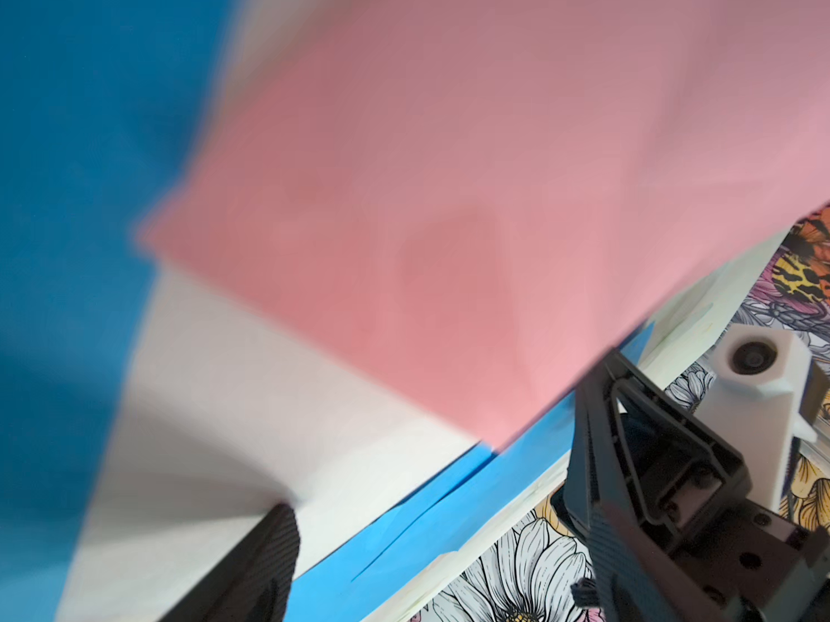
The axial distance from the jaws to the printed butterfly at (x=814, y=267) is 23.4 cm.
The sideways correction needed to align the end effector with the printed butterfly at (x=814, y=267) is 30.7 cm right.
